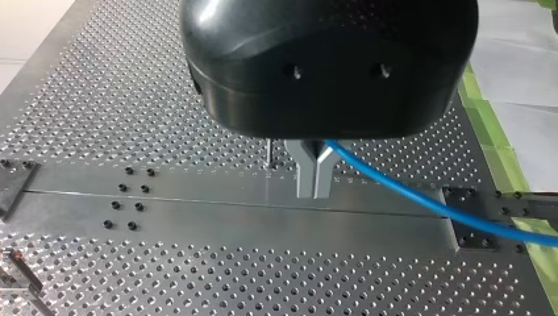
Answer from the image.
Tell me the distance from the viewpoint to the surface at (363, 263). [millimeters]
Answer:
~494 millimeters
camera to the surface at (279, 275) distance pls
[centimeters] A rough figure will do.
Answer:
~48 centimeters
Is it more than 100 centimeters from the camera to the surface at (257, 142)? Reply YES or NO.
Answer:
NO
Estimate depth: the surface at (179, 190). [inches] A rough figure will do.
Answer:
~22 inches
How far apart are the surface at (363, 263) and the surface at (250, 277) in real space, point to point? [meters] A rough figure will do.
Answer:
~0.14 meters
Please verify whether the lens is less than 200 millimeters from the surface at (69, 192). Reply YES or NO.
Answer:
NO
